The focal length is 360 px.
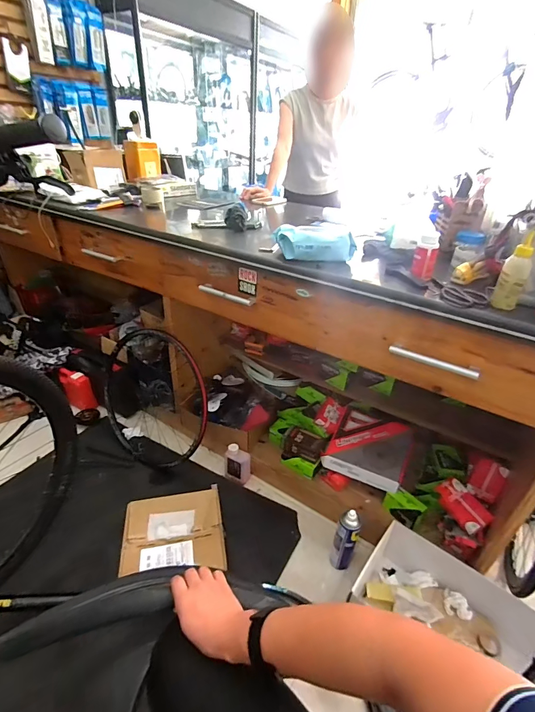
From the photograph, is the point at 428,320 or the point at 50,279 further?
the point at 50,279

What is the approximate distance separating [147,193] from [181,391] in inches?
33.14

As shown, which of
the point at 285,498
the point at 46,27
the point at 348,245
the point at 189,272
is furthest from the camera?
the point at 46,27

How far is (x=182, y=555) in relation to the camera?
39.90 inches

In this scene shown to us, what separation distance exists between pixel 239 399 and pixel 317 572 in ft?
2.16

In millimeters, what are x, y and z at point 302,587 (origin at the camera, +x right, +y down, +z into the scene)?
(107, 717, 1094)

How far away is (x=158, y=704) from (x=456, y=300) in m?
0.82

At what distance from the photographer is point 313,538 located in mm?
1204

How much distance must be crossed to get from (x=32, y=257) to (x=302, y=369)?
1.61m

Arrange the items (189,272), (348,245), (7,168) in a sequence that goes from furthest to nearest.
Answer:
(189,272) > (348,245) > (7,168)

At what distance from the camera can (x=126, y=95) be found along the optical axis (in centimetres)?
225.2

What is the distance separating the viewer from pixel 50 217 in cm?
145.5

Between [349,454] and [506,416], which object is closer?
[506,416]

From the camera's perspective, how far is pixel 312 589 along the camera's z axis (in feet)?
3.55

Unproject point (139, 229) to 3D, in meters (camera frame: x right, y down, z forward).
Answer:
(-0.432, -0.428, 1.223)

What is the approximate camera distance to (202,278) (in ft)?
3.69

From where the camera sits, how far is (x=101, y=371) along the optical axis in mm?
1539

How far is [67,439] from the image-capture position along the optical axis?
1.00 metres

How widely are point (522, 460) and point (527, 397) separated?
1.359 ft

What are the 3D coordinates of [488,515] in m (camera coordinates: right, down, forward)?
(0.621, 0.449, 0.990)

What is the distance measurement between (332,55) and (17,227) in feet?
5.50

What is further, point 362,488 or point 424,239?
point 362,488

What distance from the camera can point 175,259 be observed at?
3.822 ft
